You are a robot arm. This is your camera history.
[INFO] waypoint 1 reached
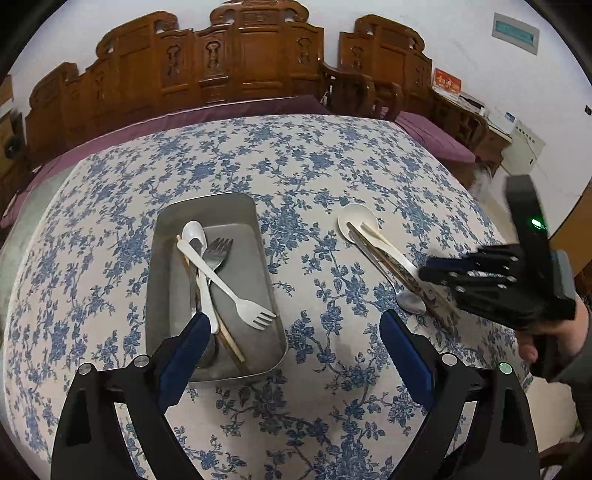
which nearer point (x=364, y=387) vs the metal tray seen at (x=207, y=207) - point (x=364, y=387)
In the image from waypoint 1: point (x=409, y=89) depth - 107.5 centimeters
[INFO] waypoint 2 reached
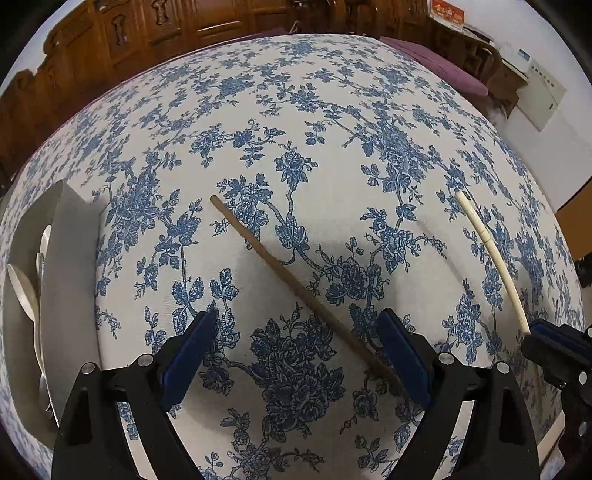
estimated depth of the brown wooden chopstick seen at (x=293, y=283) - 12.6 centimeters
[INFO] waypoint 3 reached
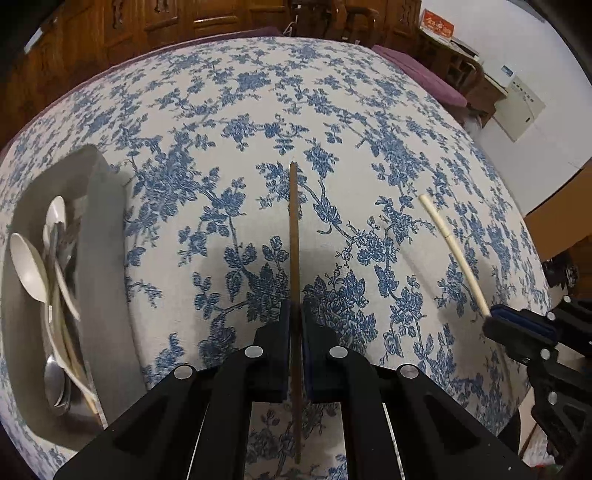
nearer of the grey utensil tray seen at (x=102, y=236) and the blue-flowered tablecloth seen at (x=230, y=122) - the grey utensil tray
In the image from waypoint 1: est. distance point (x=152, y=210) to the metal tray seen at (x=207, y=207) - 12.9 centimeters
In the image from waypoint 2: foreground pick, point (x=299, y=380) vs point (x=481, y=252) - point (x=299, y=380)
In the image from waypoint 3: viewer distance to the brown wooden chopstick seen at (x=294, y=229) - 16.0 centimeters
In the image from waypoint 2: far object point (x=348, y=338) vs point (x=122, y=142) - point (x=122, y=142)
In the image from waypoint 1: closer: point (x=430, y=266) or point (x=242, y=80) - point (x=430, y=266)
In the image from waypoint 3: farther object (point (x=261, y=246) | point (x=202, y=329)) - point (x=261, y=246)
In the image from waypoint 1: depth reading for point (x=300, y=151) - 44.3 centimeters
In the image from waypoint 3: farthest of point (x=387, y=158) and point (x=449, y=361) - point (x=387, y=158)
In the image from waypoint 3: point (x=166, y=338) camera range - 12.0 centimeters
